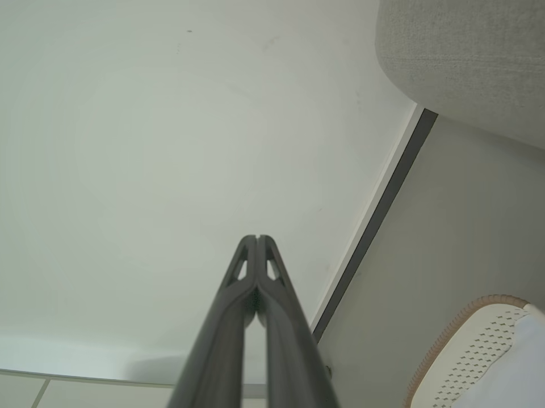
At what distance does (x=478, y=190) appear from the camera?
554 millimetres

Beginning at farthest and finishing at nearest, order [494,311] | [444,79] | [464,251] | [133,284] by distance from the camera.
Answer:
[133,284] > [464,251] > [494,311] > [444,79]

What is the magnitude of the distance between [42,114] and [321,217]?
2.353ft

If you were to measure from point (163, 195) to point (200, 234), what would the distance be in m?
0.149

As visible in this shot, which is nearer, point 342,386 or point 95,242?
point 95,242

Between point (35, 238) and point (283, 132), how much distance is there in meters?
0.726

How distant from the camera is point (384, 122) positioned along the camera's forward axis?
27.35 inches

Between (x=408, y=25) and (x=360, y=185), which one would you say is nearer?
(x=408, y=25)

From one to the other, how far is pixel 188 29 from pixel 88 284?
2.476ft

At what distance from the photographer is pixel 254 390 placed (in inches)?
35.65

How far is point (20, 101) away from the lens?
22.36 inches

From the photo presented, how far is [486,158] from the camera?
0.551 metres

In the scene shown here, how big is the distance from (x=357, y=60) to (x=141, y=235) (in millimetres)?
689

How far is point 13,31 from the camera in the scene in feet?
1.679

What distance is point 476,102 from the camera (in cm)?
26.1

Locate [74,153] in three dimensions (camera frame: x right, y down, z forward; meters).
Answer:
(-0.466, -0.119, 0.632)

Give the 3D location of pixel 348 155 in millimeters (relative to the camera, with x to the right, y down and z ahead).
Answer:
(191, -122, 720)

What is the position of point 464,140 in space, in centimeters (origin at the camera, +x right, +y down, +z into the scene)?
(41.1, -13.6, 61.1)

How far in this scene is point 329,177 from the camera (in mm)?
741

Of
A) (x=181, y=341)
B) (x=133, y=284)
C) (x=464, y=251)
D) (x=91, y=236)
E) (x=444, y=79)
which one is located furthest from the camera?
(x=181, y=341)

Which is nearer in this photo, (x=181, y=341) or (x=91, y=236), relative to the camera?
(x=91, y=236)

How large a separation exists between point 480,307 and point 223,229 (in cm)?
58.9

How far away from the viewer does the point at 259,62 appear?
0.598 meters
